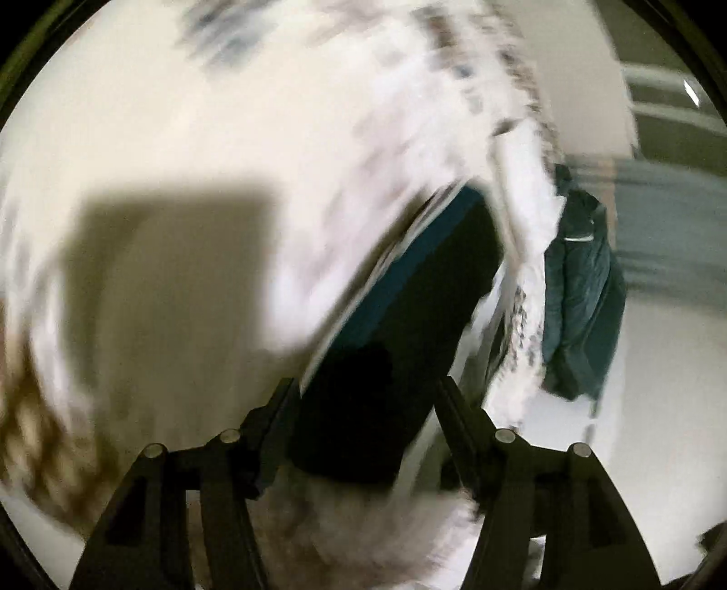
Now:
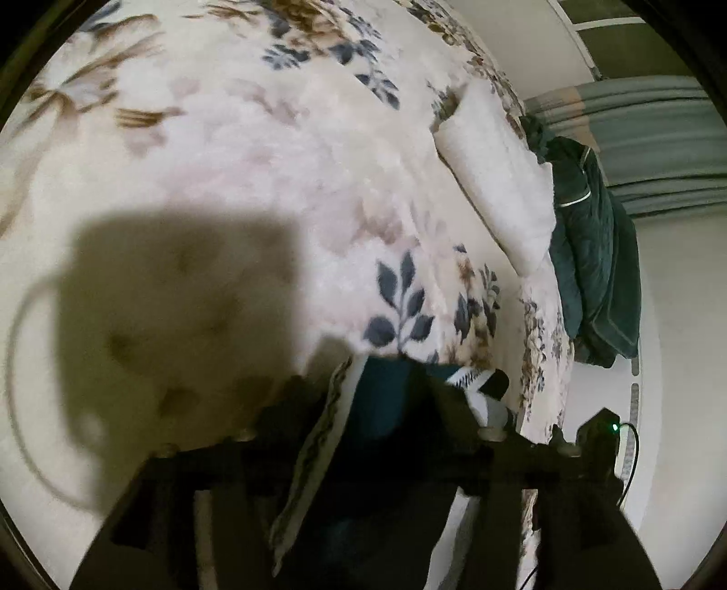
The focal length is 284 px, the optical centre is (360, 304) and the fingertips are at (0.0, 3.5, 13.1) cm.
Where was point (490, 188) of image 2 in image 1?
[516, 188]
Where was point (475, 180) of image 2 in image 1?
[508, 179]
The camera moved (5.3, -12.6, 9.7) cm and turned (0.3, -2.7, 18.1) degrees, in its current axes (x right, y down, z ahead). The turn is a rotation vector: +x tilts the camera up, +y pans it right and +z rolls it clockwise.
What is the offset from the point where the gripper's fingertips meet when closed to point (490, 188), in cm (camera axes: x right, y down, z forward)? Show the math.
Same point in image 1: (516, 188)
Lens distortion: too large to triangulate
Estimated depth ≈ 27.6 cm
Right of the camera ≈ 14.7 cm
Down from the camera ≈ -13.1 cm
From the fingertips = (right, down, depth) - fingertips = (14.7, -13.1, 27.6) - (0.0, 3.5, 13.1) = (14.7, -16.6, 14.5) cm
Between the fingers? no
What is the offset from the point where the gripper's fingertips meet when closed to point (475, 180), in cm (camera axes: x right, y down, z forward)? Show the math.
Same point in image 1: (508, 179)
Lens distortion: too large to triangulate
Estimated depth ≈ 26.6 cm
Right of the camera ≈ 12.4 cm
Down from the camera ≈ -13.3 cm
From the fingertips = (right, down, depth) - fingertips = (12.4, -13.3, 26.6) - (0.0, 3.5, 13.1) = (12.4, -16.8, 13.5) cm
Between the fingers? no
